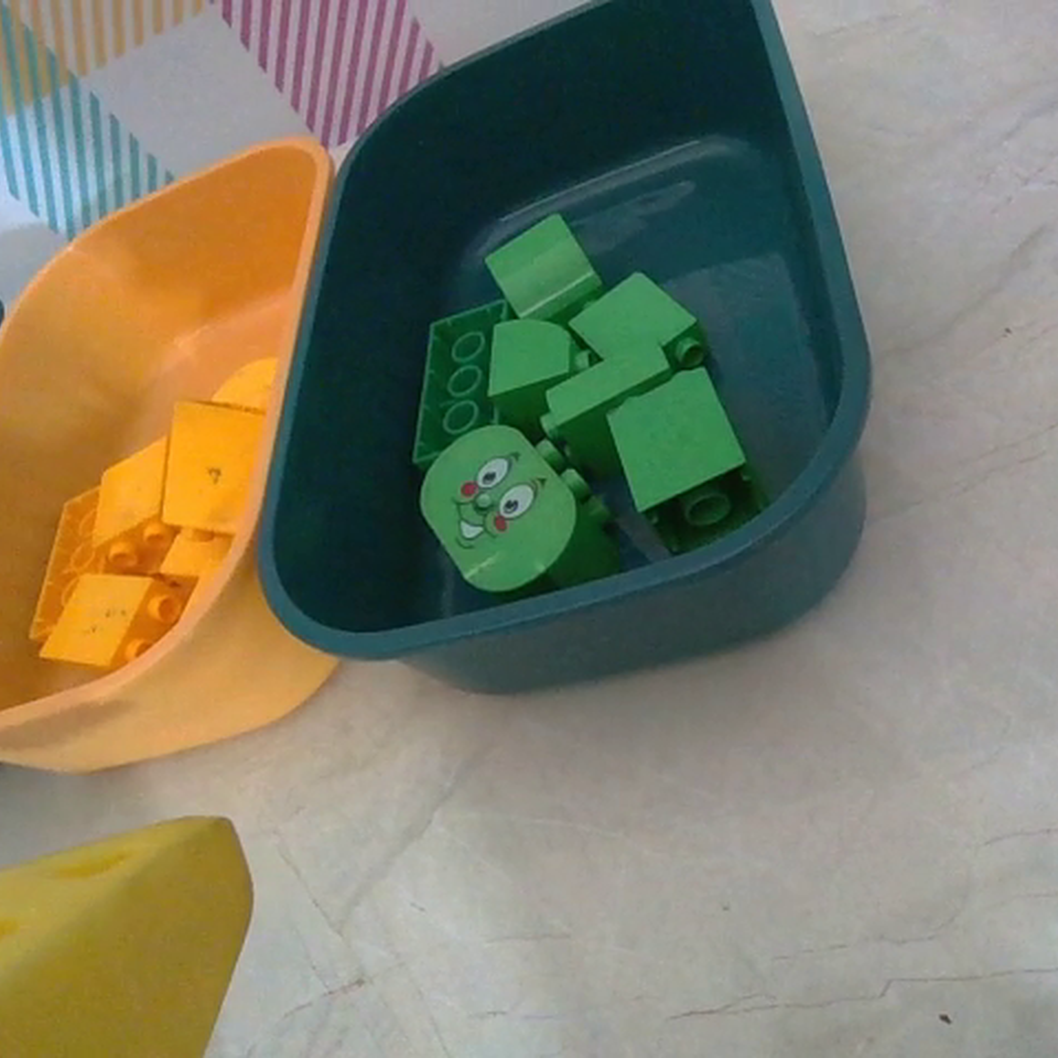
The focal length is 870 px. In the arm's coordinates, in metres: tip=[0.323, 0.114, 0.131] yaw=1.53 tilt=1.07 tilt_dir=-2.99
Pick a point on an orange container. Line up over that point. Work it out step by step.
Orange container: at (168, 706)
Going straight down, the gripper lands at: (867, 976)
Gap right in the picture ~ -0.181 m
Gap up in the picture ~ 0.073 m
Picture right, in the arm's axes = (cos(yaw), sin(yaw)) = (cos(1.53), sin(1.53)) = (0.041, 0.999)
Picture up, in the arm's axes = (-sin(yaw), cos(yaw)) = (-0.999, 0.041)
Move = gap right * picture right + gap up * picture up = -0.181 * (0.041, 0.999) + 0.073 * (-0.999, 0.041) = (-0.080, -0.178) m
Goal = tip + move = (0.323, 0.114) + (-0.080, -0.178) = (0.243, -0.064) m
Distance to move = sqrt((-0.080)**2 + (-0.178)**2) = 0.195 m
Lined up before the move (within 0.02 m)? 0.195 >= 0.02, so no
